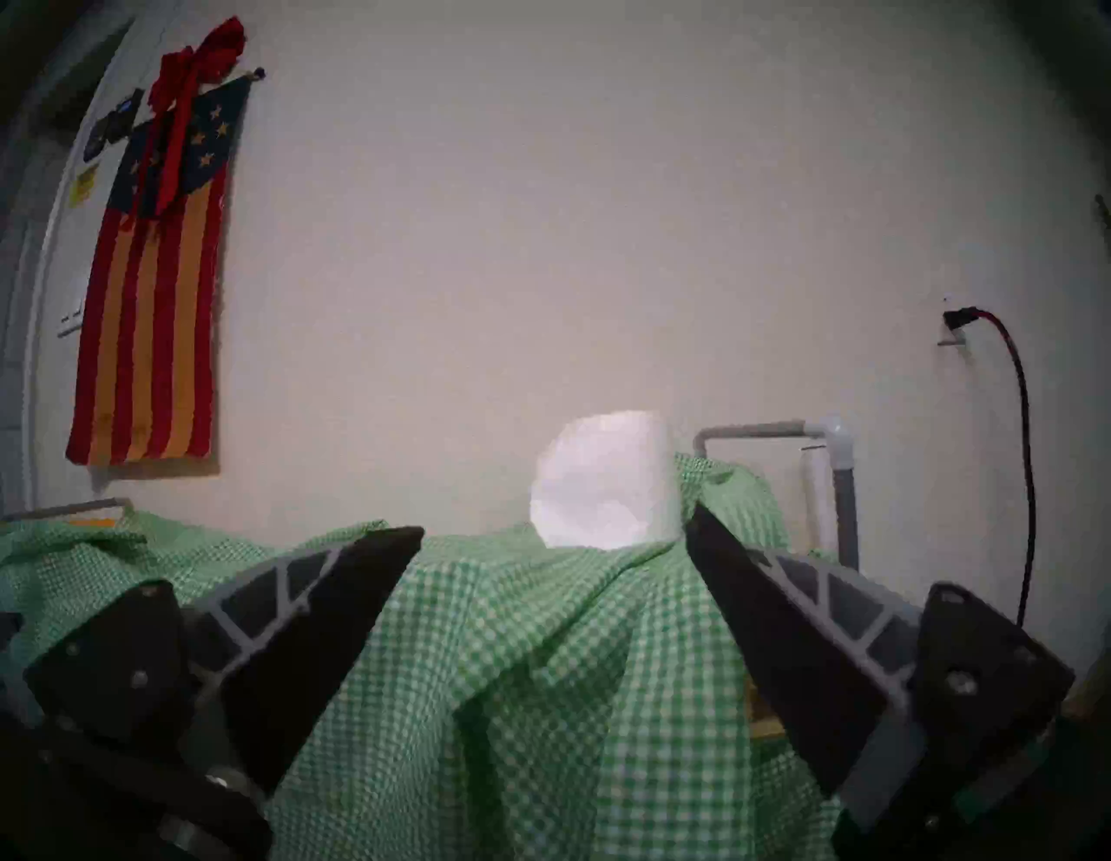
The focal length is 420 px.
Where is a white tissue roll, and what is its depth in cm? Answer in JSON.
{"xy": [607, 482], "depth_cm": 30.5}
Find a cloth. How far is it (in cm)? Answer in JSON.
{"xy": [144, 354], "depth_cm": 59.3}
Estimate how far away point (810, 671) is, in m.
0.063
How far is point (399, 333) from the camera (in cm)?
58.4
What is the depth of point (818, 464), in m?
0.511
